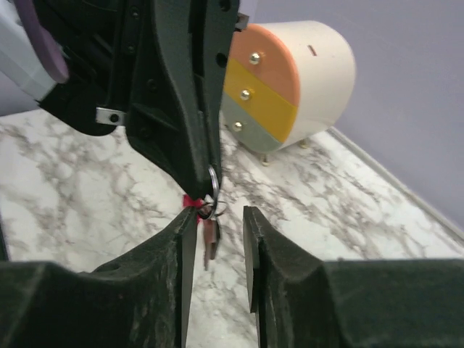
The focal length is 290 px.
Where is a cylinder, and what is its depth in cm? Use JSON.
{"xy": [288, 83], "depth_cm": 46.9}
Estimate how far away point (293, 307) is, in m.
0.05
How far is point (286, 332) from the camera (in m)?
0.06
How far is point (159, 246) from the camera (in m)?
0.09
